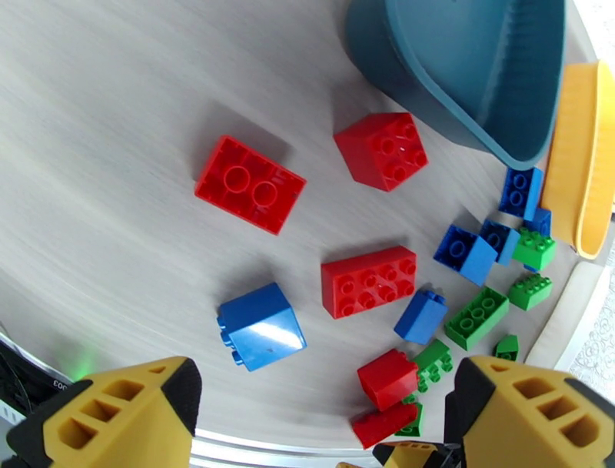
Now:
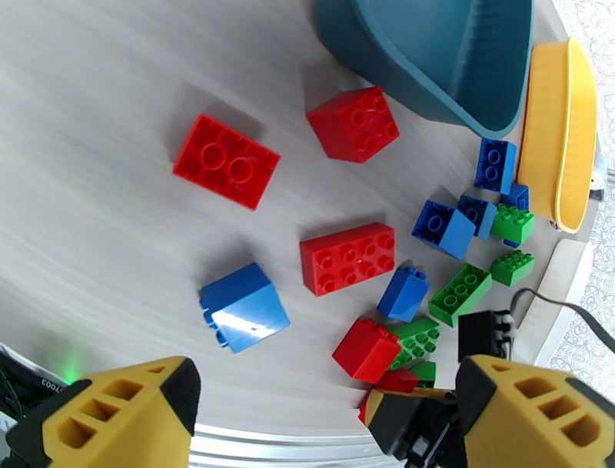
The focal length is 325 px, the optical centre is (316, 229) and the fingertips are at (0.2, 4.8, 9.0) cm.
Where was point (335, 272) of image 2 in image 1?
[355, 296]
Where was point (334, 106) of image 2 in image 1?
[363, 130]
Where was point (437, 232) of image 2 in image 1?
[459, 258]
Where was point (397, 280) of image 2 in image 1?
[415, 303]
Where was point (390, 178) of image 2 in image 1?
[415, 202]
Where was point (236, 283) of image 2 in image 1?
[254, 303]
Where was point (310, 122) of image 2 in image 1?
[337, 144]
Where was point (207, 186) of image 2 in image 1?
[229, 209]
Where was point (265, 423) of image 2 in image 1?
[276, 435]
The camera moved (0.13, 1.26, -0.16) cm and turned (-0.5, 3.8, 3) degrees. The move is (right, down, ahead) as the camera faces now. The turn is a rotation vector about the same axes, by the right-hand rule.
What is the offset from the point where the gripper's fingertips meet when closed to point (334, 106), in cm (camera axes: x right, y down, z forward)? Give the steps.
In image 1: (363, 130)
Lens distortion: too large to triangulate
Depth ≈ 17.2 cm
Right of the camera ≈ 1.0 cm
Down from the camera ≈ -6.9 cm
Offset = (right, down, depth) − fingertips = (1.0, -6.9, 17.2) − (0.2, 4.8, 9.0) = (0.8, -11.7, 8.2) cm
Between the fingers? no
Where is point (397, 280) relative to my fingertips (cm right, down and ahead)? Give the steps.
In image 1: (415, 303)
Lens distortion: too large to triangulate
Depth ≈ 25.4 cm
Right of the camera ≈ 6.5 cm
Down from the camera ≈ 4.1 cm
Offset = (right, down, depth) − fingertips = (6.5, 4.1, 25.4) − (0.2, 4.8, 9.0) = (6.3, -0.7, 16.4) cm
Between the fingers? no
